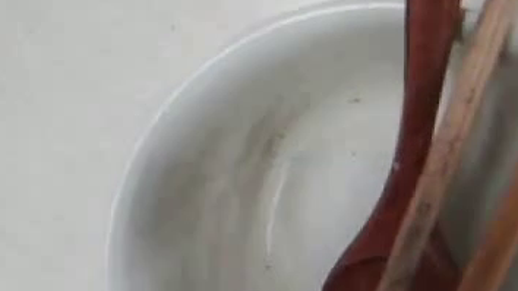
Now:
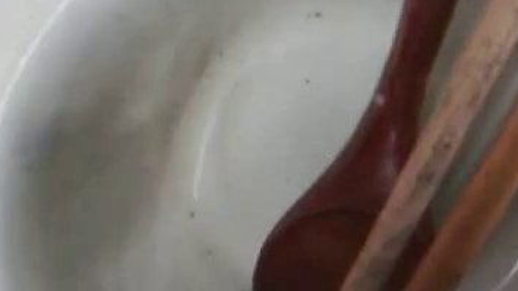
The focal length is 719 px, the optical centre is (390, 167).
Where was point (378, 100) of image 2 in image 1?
[395, 166]
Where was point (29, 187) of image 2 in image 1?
[142, 241]
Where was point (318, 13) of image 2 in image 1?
[359, 101]
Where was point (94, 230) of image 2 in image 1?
[188, 276]
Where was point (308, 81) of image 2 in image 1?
[354, 154]
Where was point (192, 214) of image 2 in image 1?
[265, 265]
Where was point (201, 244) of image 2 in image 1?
out of view
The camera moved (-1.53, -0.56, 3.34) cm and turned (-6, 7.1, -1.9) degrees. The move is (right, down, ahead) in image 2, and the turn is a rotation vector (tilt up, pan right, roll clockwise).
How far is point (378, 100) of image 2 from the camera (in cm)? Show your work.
Match in image 1: (395, 166)
Lens distortion: small
With the camera's turn undone = (395, 166) rotated by (6, -7.1, 1.9) degrees = (307, 89)
Shift in x = 307 - 378 = -71 px
Pixels from centre = 307 - 390 = -83 px
Depth = (focal length * move right - pixels from centre * move ahead) / shift = (719 * (-1.53) - (-83) * 3.34) / (-71) = (-1100.07 - (-277.22)) / (-71) = -822.85 / (-71) = 11.6 cm
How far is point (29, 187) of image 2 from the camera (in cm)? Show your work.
Match in image 1: (142, 241)
Lens distortion: small
With the camera's turn undone = (142, 241) rotated by (6, -7.1, 1.9) degrees = (38, 157)
Shift in y = 157 - 187 = -30 px
Pixels from centre = 157 - 167 = -10 px
Depth = (focal length * move down - pixels from centre * move ahead) / shift = (719 * (-0.56) - (-10) * 3.34) / (-30) = (-402.64 - (-33.4)) / (-30) = -369.24 / (-30) = 12.3 cm
